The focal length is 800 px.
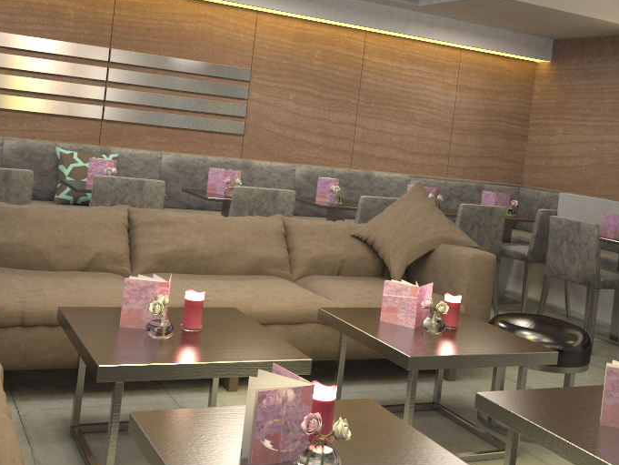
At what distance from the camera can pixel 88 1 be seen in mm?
5393

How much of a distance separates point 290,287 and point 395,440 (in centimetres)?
178

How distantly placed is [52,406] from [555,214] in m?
3.78

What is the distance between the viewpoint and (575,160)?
679 cm

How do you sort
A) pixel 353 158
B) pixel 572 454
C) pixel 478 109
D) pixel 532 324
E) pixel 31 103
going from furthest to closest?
pixel 478 109, pixel 353 158, pixel 31 103, pixel 532 324, pixel 572 454

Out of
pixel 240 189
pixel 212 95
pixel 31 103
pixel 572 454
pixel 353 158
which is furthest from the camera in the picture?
pixel 353 158

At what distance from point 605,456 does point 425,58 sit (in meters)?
5.09

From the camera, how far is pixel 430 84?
266 inches

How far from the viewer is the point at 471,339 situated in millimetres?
3040

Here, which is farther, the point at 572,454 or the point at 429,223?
the point at 429,223

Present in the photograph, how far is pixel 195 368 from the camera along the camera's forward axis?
2.37 meters

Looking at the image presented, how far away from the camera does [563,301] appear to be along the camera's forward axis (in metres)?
6.24

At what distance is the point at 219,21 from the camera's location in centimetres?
583

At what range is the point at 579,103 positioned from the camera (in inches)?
266

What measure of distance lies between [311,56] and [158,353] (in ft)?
13.8

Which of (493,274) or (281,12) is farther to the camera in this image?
(281,12)

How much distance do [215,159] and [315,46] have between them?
4.09 ft

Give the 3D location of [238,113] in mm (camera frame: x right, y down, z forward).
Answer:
(-535, -896, 6004)

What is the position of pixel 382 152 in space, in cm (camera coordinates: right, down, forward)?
(60, -66, 664)

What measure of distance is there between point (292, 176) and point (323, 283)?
235 centimetres

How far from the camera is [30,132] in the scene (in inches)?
212

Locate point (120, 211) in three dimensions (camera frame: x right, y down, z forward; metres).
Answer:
(-0.87, -0.10, 3.70)

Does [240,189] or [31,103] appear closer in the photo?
[240,189]
